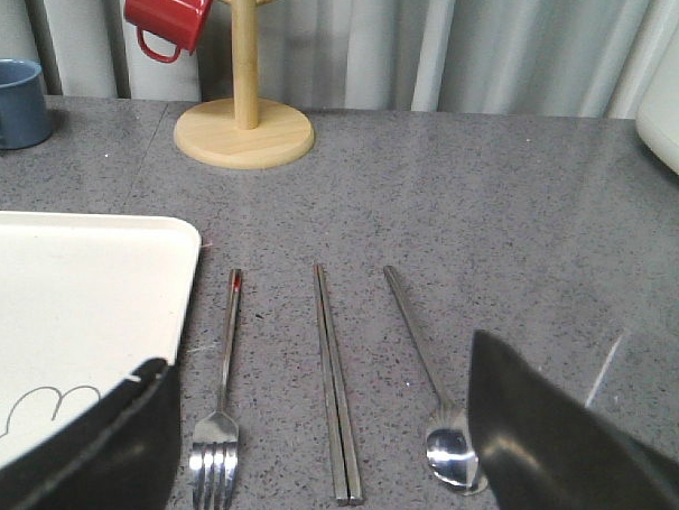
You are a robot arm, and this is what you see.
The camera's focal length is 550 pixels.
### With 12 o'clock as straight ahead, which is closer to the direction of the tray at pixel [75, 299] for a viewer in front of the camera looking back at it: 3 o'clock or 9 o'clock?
3 o'clock.

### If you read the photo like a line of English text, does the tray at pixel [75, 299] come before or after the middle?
Before.

